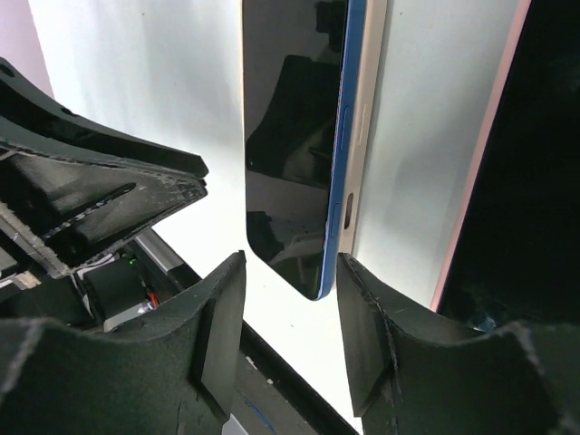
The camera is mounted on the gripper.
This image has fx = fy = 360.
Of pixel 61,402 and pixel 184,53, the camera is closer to pixel 61,402.
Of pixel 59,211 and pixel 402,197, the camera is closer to pixel 402,197.
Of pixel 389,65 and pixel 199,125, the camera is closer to pixel 389,65.
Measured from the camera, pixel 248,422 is 14.5 in away.
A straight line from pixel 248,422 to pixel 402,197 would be 12.8 in long.
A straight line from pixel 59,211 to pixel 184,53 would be 5.1 in long.
